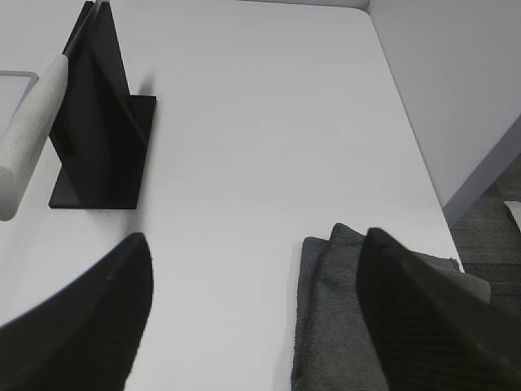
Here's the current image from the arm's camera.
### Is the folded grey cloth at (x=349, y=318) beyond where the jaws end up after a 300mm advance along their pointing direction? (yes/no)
No

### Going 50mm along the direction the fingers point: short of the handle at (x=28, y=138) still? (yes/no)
Yes

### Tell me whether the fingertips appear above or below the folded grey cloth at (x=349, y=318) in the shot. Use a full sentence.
The fingertips appear above the folded grey cloth at (x=349, y=318) in the shot.

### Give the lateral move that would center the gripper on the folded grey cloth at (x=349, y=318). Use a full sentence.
Laterally, the folded grey cloth at (x=349, y=318) lies away from the gripper tips by 76mm right.

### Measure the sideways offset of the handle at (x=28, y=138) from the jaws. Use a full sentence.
To be in line with the handle at (x=28, y=138), the fingertips should slide 132mm left.

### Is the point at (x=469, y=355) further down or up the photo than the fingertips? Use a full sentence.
In the photo, the point at (x=469, y=355) appears further down.

